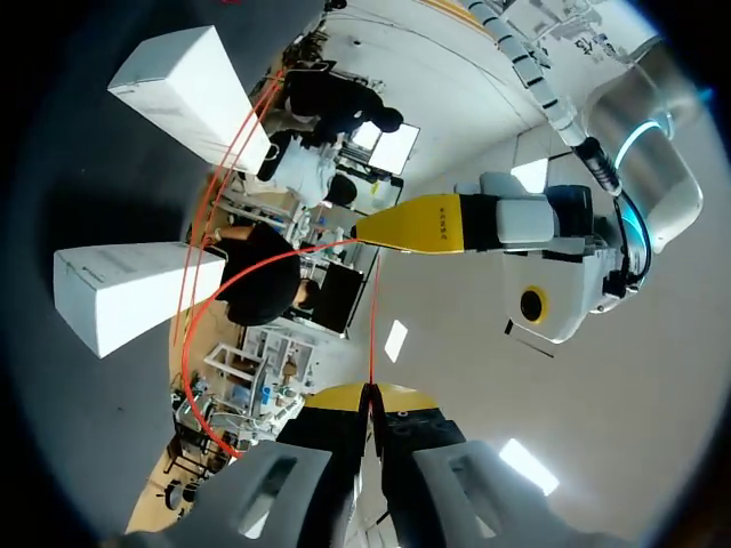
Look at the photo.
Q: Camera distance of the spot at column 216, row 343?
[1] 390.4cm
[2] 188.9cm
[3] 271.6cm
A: 3
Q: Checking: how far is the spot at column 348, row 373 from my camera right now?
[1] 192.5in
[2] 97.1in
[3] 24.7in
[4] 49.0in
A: 1
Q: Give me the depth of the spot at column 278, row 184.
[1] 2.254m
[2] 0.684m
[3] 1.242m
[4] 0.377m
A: 3
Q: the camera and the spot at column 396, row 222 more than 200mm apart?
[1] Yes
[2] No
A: 2
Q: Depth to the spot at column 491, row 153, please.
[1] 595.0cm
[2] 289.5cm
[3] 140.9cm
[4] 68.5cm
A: 2
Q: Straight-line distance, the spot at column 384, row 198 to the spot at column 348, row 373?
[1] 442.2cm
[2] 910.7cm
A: 1
